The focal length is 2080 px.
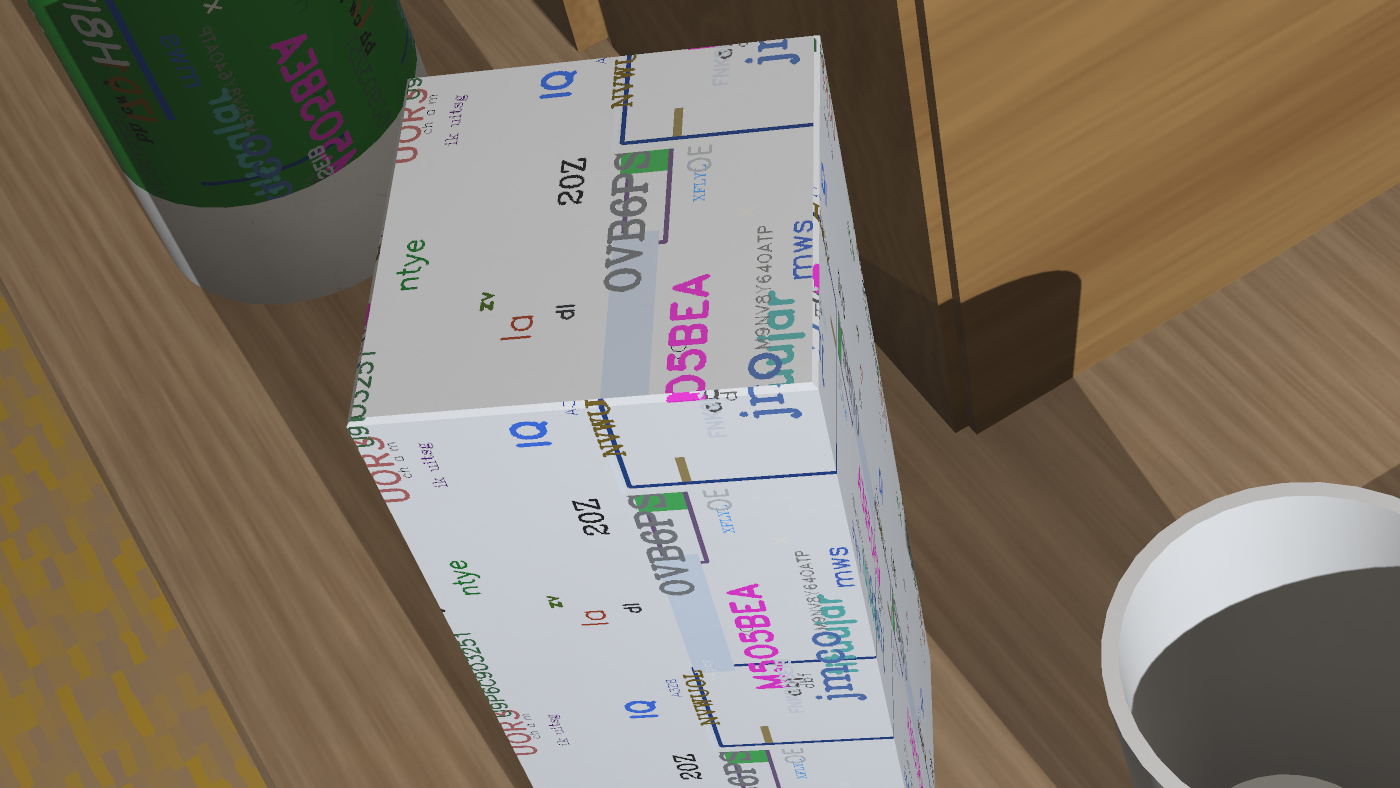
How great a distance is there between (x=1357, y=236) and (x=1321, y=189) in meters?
0.018

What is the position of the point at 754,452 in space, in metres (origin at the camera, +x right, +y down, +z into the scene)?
(0.008, 0.008, 0.294)

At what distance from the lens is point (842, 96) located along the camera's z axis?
459mm

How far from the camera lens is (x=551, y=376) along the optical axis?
0.955 ft

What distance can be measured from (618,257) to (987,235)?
0.175m

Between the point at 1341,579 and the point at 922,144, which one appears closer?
the point at 1341,579

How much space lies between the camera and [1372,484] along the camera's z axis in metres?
0.482

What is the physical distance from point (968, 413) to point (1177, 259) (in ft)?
0.206

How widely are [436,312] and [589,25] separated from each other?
0.324 metres

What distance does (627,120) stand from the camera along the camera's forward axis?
320mm

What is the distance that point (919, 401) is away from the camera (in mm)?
520

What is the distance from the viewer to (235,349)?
572 millimetres

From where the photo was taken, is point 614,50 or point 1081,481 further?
point 614,50

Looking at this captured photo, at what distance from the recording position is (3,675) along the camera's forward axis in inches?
56.01

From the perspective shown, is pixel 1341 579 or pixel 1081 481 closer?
pixel 1341 579

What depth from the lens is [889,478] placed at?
395mm

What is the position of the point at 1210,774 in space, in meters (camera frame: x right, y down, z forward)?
(0.106, 0.079, 0.431)
